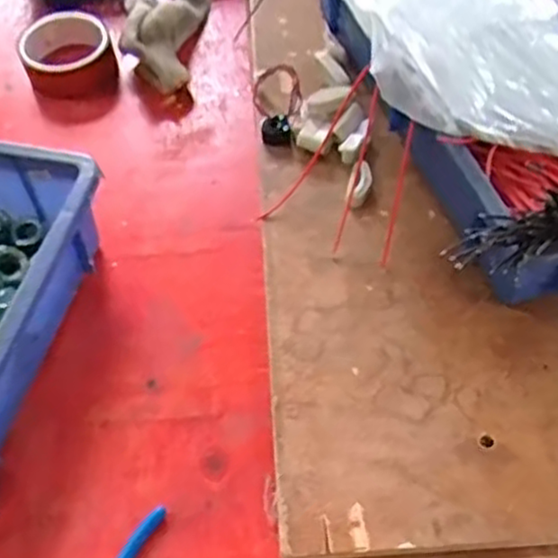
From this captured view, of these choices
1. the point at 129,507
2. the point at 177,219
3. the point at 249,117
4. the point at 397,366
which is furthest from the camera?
the point at 249,117

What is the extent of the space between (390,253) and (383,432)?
0.494 ft

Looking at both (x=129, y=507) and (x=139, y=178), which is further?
(x=139, y=178)

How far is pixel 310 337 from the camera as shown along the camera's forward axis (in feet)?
1.729

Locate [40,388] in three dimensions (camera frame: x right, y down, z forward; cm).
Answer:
(-17.5, 8.2, 50.9)

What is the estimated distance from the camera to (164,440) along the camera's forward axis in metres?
0.489

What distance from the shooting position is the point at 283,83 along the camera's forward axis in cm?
71.2

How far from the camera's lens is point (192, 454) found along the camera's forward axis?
484 mm

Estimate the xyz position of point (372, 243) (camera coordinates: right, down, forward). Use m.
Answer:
(0.075, -0.025, 0.567)

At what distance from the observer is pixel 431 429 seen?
18.67 inches

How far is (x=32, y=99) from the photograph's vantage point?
0.729 metres

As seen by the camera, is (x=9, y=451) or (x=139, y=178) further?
(x=139, y=178)

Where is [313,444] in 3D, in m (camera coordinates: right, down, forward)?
(0.024, 0.117, 0.473)

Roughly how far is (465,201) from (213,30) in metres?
0.377

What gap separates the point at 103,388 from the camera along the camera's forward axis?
51.1 cm

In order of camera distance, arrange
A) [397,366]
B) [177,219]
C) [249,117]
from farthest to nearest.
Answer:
1. [249,117]
2. [177,219]
3. [397,366]

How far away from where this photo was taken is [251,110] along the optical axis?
2.291ft

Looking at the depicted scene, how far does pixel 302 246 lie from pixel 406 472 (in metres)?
0.212

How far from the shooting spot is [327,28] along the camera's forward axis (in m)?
0.743

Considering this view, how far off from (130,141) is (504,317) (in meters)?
0.386

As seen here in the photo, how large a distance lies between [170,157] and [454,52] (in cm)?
26.6

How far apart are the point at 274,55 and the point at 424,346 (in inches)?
14.18

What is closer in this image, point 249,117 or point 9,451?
point 9,451
